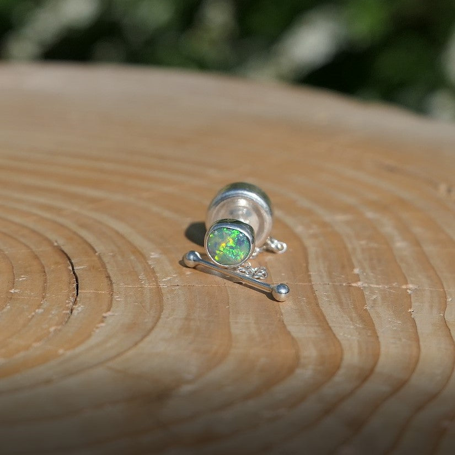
Whats the length of the silver bar
Measure in centimeters.
Answer:
1.6 cm
Give me the range from the camera to the silver bezel setting. Measure in centimeters.
Answer:
14.8 cm
Estimate how far from the lens the opal stone is. Measure in centimeters.
Answer:
14.7 cm
